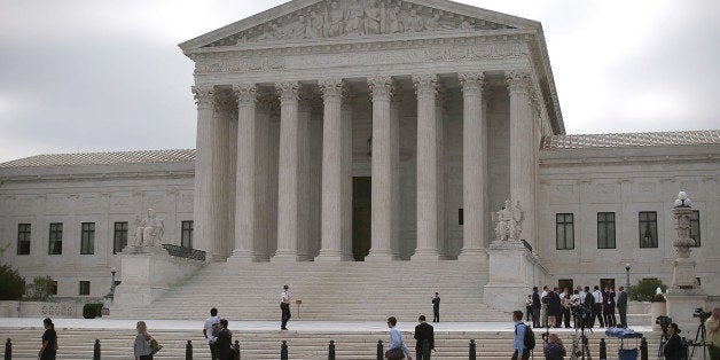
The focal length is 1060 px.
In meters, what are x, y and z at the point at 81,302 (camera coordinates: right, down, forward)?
(-18.33, 8.05, 69.94)

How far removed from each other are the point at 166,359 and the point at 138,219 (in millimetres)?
22343

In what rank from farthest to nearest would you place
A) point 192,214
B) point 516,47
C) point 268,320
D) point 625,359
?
point 192,214, point 516,47, point 268,320, point 625,359

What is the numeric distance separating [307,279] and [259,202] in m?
10.3

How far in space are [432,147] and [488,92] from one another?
18.9 ft

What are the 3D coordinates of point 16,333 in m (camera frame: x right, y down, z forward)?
(-12.31, 5.49, 38.03)

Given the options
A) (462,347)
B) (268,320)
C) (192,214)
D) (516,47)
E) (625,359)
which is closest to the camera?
(625,359)

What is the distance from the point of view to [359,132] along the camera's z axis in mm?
68250

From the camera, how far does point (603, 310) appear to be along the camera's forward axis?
4394cm

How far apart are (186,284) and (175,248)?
2885 millimetres

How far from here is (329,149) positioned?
6197cm

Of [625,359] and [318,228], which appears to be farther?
[318,228]

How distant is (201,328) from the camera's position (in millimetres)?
40344

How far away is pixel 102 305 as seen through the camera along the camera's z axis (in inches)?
2258

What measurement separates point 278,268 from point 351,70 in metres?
12.5

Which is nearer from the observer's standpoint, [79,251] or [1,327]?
[1,327]

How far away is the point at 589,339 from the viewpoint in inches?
1345

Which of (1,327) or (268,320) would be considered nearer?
(1,327)

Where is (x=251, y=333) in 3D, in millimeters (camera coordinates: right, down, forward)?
(-3713, 5245, 36344)

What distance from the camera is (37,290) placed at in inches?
2741

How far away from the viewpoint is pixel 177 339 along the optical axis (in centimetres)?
3678

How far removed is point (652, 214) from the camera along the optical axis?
213 ft

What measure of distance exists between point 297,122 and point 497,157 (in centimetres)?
1250
